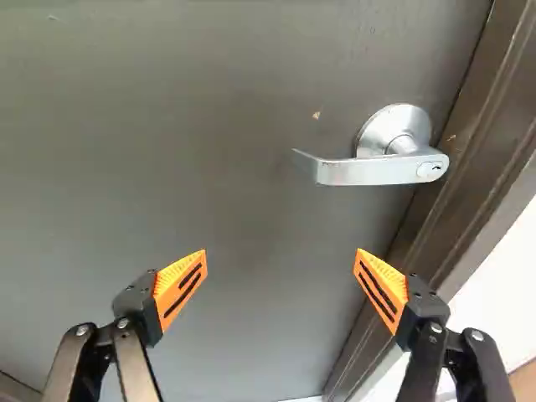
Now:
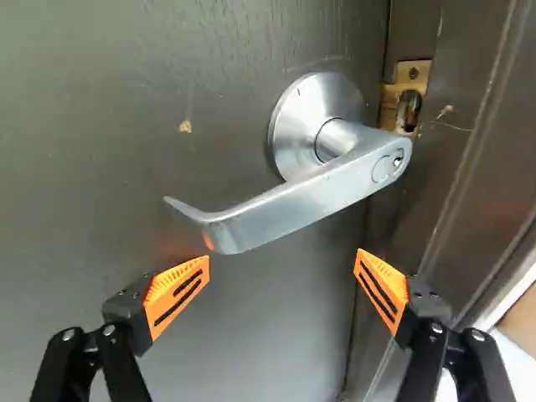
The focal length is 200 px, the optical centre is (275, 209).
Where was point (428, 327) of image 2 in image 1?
on the gripper
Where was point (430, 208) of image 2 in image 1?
[431, 198]
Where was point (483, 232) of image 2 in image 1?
[458, 216]
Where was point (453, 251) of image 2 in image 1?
[438, 230]
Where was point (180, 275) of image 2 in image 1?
moved
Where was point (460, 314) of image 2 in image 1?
[432, 278]
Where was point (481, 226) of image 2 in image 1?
[457, 212]
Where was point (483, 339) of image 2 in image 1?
on the gripper
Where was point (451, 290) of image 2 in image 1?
[431, 259]
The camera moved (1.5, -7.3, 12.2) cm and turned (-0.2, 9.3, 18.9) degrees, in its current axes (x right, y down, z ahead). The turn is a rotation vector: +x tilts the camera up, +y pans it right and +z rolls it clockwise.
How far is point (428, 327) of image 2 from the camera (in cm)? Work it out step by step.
Same point in image 1: it moves with the camera, so can't triangulate
Depth by eye ≈ 10.2 cm
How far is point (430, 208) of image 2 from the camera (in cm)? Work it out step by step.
Same point in image 1: (431, 198)
Lens distortion: small
Corrected for the turn = (431, 198) rotated by (0.2, -9.3, -18.9) degrees = (374, 158)
Shift in x = 374 − 430 = -56 px
Pixels from centre = 374 − 275 = 99 px
Depth = (focal length × move right − pixels from centre × move ahead) ÷ shift = (200 × 1.5 − 99 × 12.2) ÷ (-56) = (300 − 1207.8) ÷ (-56) = -907.8 ÷ (-56) = 16.2 cm
